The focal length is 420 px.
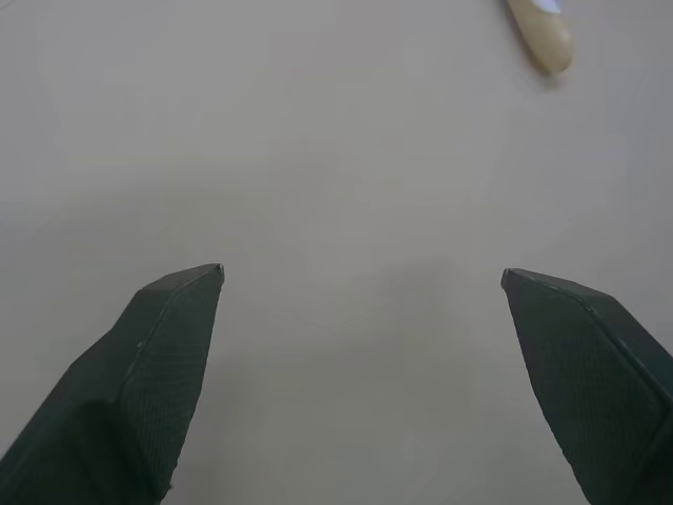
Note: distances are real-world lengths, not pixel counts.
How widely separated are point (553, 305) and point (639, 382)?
23mm

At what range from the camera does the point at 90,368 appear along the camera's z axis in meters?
0.06

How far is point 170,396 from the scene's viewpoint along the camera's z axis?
69 millimetres

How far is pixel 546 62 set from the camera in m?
0.19

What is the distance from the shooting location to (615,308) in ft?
0.23

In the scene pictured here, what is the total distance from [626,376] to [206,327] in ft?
0.25

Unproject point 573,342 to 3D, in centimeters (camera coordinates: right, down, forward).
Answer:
(4.2, 1.6, 7.2)

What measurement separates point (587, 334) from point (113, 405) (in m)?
0.07

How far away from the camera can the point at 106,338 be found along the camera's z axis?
0.209 ft

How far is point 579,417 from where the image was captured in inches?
2.74

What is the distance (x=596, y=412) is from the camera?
2.60 inches

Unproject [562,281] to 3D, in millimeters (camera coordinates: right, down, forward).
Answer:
(49, 6, 89)

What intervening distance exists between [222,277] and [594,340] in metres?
0.08

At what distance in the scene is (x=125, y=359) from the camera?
60 mm

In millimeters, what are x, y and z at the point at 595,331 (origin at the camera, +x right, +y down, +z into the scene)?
(43, 13, 67)

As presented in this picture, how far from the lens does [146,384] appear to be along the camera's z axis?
0.203 feet

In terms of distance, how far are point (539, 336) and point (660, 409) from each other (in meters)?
0.03
